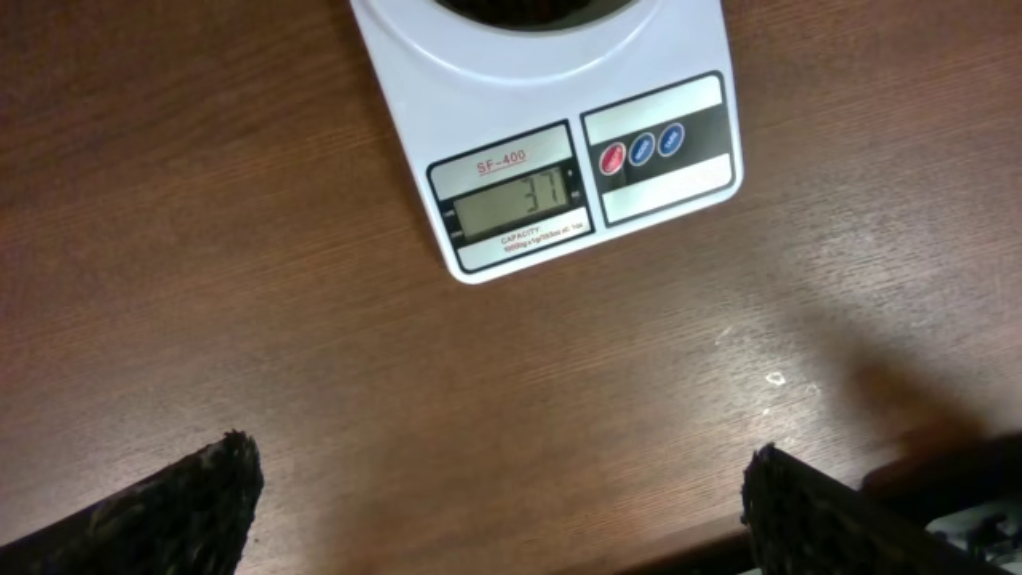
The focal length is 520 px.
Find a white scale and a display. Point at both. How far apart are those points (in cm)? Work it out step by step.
White scale: pixel (569, 125), depth ≈ 23.4 cm
Display: pixel (527, 197), depth ≈ 24.4 cm
Gap across the image ≈ 3.6 cm
Depth gap = 24.4 − 23.4 = 1.0 cm
Distance = √(gap across the image² + depth gap²) = √(3.6² + 1.0²) = 3.7 cm
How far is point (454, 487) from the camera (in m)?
0.30
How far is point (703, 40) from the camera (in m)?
0.23
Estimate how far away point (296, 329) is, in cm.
26.9
